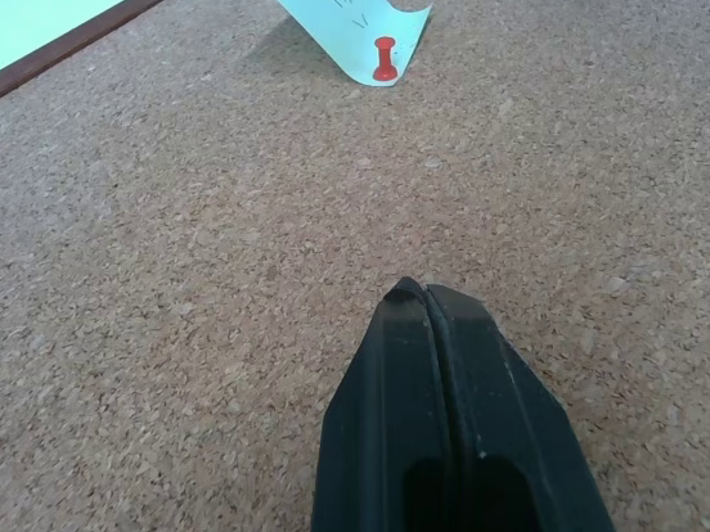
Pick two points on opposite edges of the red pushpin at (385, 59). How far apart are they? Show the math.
Actual size ~ 1.4 cm
Endpoints: (385, 36), (385, 80)
Size in pixels = 80 - 36 = 44 px
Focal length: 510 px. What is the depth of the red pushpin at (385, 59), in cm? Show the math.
Distance from the camera = focal length * actual size / size in pixels = 510 * 1.4 / 44 = 16.2 cm
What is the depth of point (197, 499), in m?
0.088
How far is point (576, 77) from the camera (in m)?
0.156
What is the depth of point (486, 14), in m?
0.190
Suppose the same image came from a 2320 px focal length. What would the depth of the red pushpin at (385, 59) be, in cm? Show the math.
Distance from the camera = focal length * actual size / size in pixels = 2320 * 1.4 / 44 = 73.8 cm
